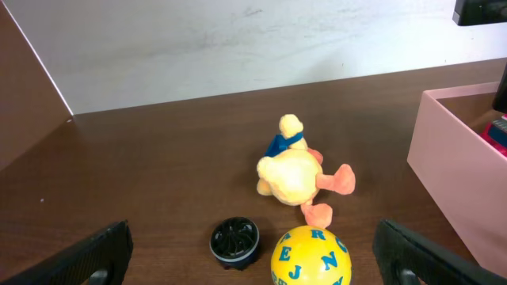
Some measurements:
If the gripper needs to reach the yellow plush duck at (293, 179), does it go right or left from the camera's viewpoint? -> right
Turned upside down, would this picture show the yellow plush duck at (293, 179) on the gripper's left? -> yes
Quick one, camera's view: which side of the yellow lettered ball at (310, 258) is closer to the gripper, right or left? -> left
Pulling a blind down over this picture from the top, which disappears first: the yellow plush duck at (293, 179) or the yellow lettered ball at (310, 258)? -> the yellow plush duck
